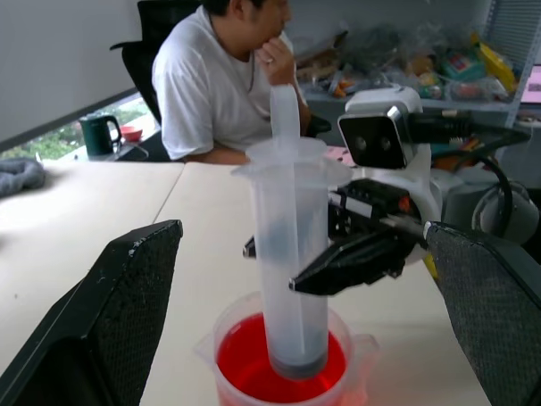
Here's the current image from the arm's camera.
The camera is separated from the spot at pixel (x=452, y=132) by 0.193 meters.
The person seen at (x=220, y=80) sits 0.871 meters from the camera.
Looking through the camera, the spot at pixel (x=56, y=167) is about 0.694 meters away.
